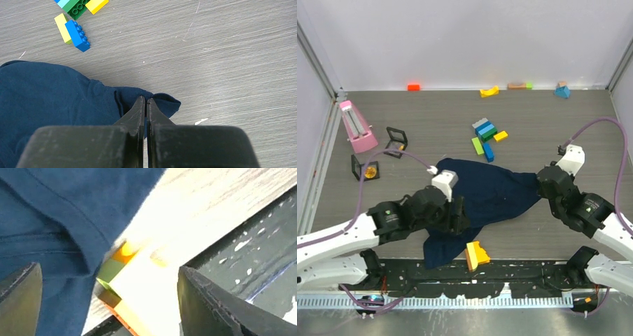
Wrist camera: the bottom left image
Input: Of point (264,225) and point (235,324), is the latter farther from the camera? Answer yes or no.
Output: no
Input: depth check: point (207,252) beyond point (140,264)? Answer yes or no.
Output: yes
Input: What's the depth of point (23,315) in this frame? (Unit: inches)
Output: 4.6
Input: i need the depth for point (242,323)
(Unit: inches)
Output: 3.5
